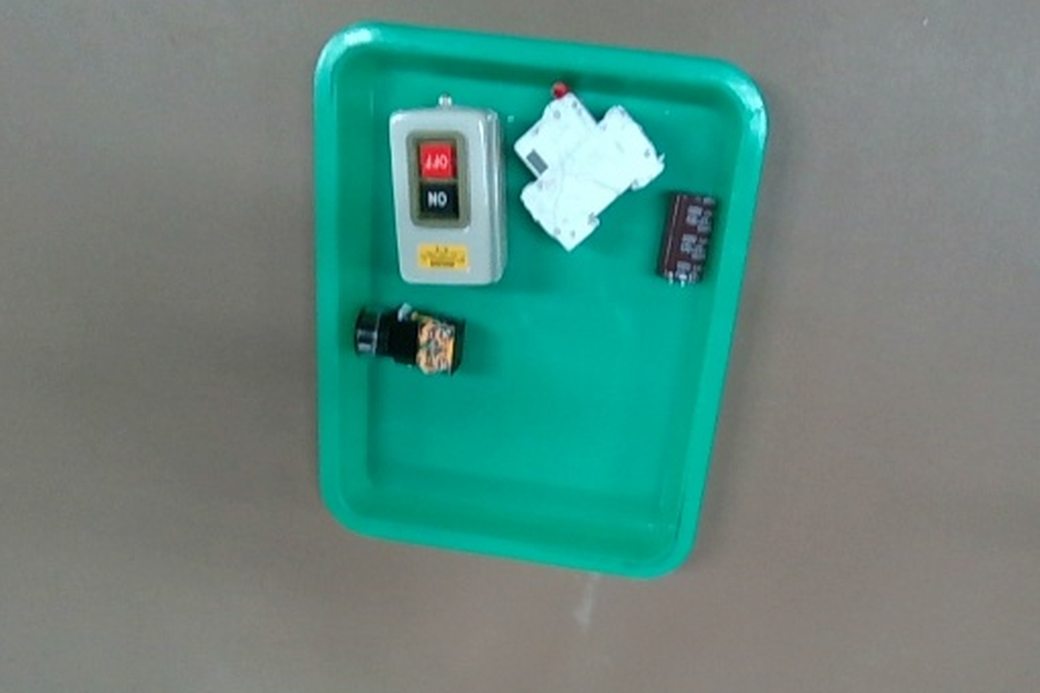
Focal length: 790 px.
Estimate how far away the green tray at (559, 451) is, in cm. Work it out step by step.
Physical span ≈ 33.2 cm
Edges: (484, 553), (548, 41)
Apparent span = sqrt((548 - 484)^2 + (553 - 41)^2) = 516 px
Depth = focal length * physical span / apparent span = 790 * 33.2 / 516 = 50.8 cm
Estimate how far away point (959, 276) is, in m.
0.478
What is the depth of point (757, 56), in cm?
44.7
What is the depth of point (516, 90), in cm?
46.5
